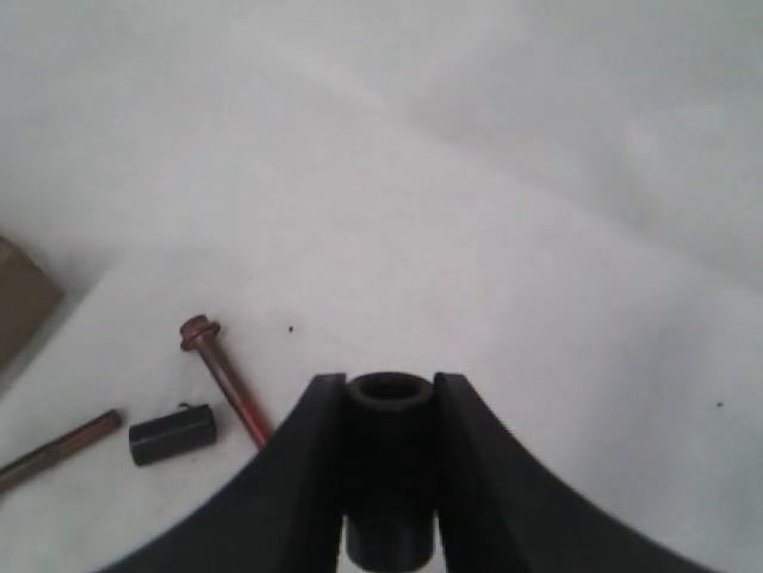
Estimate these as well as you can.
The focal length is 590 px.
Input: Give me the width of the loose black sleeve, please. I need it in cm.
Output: 1.7cm.
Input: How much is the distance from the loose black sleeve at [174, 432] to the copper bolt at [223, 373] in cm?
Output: 3.2cm.
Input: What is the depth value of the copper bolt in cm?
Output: 26.9cm.
